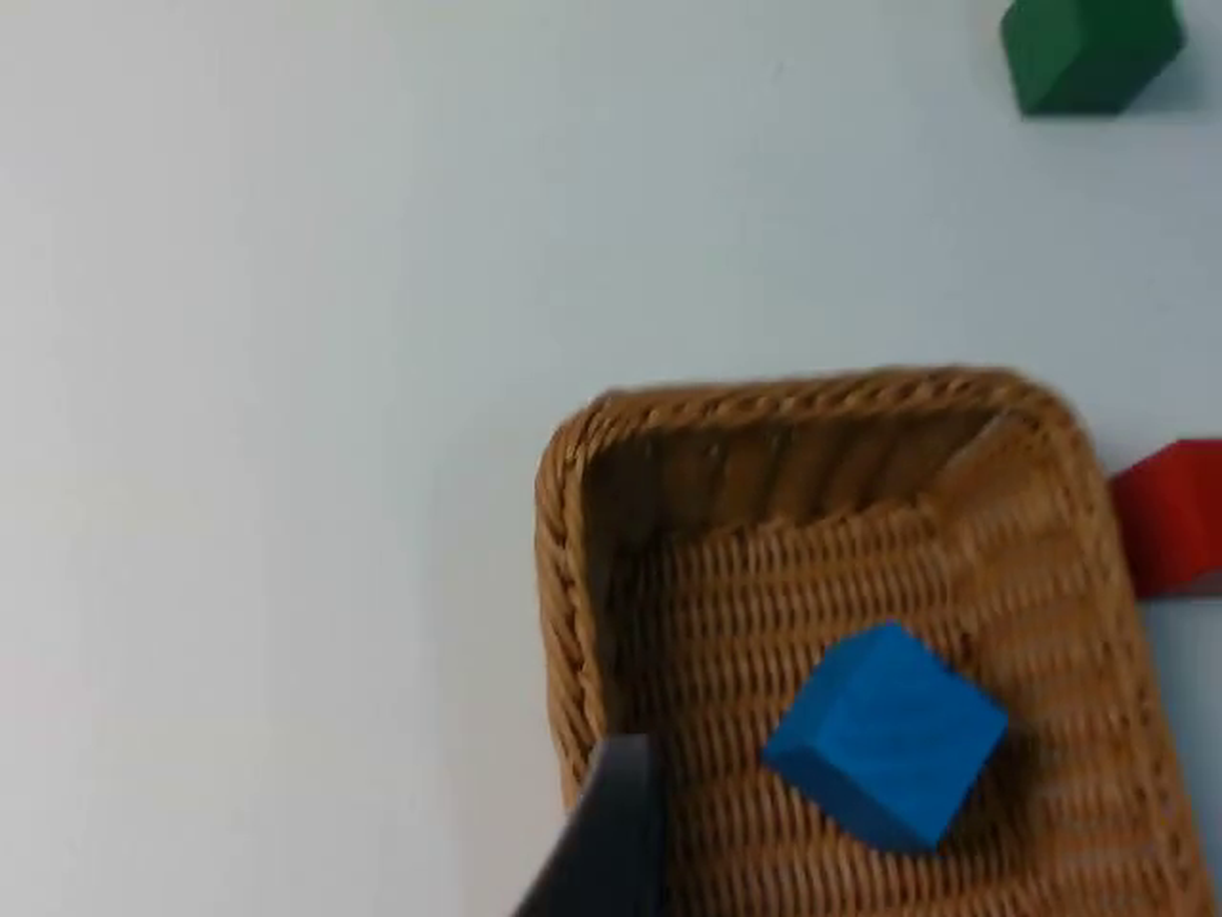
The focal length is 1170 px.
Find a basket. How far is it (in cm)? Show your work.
Location: (575, 575)
Opposite edges: (543, 641), (1146, 641)
Apparent size = 1146 - 543 = 603 px
Real size: about 20.3 cm
Depth = focal length * real size / apparent size = 1170 * 20.3 / 603 = 39.4 cm
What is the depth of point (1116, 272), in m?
0.52
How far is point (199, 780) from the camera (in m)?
0.38
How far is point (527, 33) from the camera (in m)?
0.50
